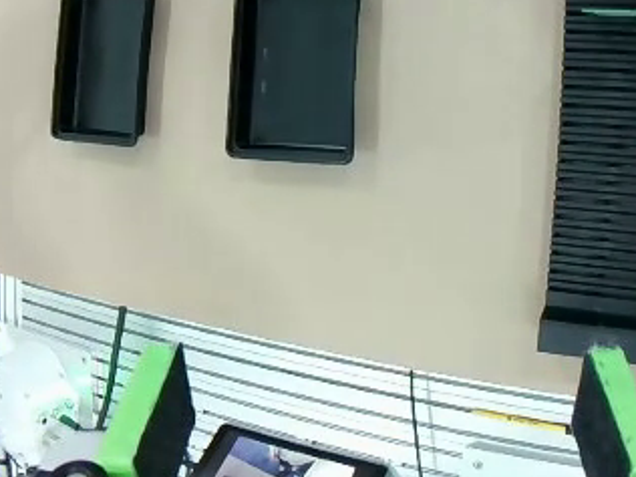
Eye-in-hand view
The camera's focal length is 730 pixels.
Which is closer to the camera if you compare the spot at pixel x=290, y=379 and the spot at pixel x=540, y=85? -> the spot at pixel x=540, y=85
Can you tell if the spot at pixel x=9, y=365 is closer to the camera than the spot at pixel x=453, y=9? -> no
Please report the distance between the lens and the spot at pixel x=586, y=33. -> 55.9 cm
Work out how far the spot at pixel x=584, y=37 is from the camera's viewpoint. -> 56.0 cm
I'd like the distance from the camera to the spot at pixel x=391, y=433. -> 85.9 cm
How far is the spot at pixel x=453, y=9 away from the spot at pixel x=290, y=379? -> 50.7 cm
